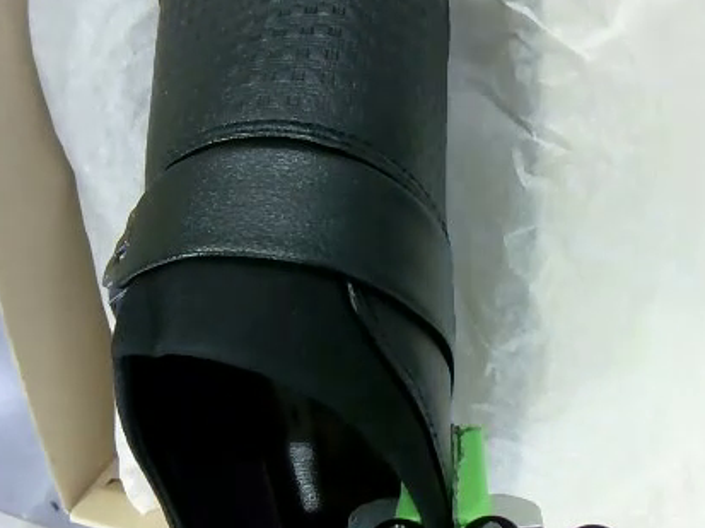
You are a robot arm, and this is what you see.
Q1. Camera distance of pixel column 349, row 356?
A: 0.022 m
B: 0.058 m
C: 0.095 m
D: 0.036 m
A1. C: 0.095 m

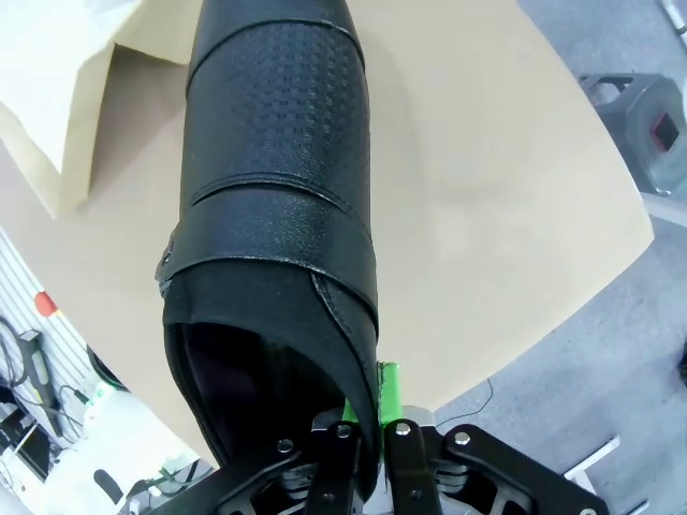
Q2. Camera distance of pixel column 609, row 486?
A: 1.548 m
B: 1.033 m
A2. A: 1.548 m

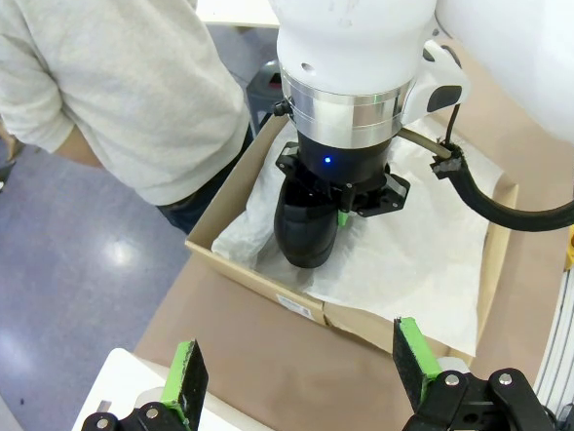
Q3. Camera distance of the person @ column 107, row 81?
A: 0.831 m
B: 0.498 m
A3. B: 0.498 m

